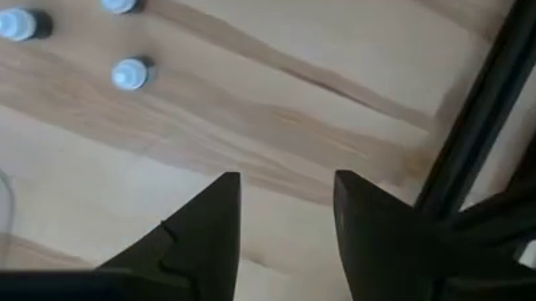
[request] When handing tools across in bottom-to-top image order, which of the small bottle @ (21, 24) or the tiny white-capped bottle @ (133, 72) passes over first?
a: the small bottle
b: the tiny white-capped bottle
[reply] b
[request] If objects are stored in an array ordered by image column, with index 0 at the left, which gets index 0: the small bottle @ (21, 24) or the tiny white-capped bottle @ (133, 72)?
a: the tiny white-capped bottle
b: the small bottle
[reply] b
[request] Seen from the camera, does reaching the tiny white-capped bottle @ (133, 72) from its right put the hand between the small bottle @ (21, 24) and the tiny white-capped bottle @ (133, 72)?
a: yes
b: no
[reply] b
